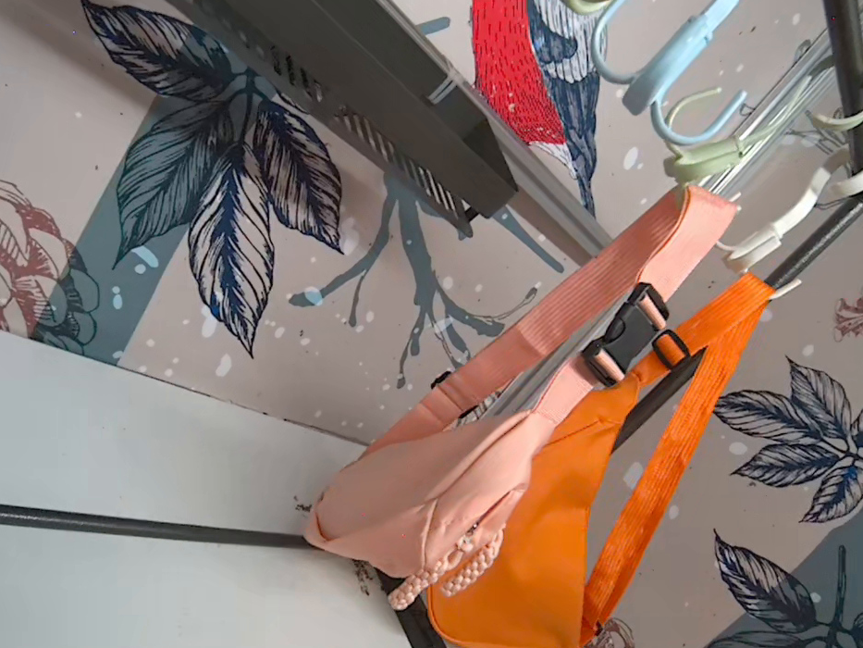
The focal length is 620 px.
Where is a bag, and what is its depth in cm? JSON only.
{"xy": [416, 507], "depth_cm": 45.5}
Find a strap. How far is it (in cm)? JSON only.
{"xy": [663, 245], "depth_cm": 42.3}
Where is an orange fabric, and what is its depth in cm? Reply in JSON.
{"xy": [534, 607], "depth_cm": 55.4}
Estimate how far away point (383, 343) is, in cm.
85.2
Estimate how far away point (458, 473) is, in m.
0.441
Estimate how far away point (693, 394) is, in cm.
55.3
